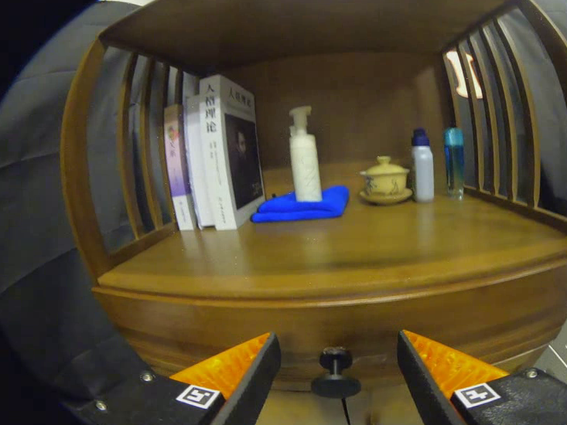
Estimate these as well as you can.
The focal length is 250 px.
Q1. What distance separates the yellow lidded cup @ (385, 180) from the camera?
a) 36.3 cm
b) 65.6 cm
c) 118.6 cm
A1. a

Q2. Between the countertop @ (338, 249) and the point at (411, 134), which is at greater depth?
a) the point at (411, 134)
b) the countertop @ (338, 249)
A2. a

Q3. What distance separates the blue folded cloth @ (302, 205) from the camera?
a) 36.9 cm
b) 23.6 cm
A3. a

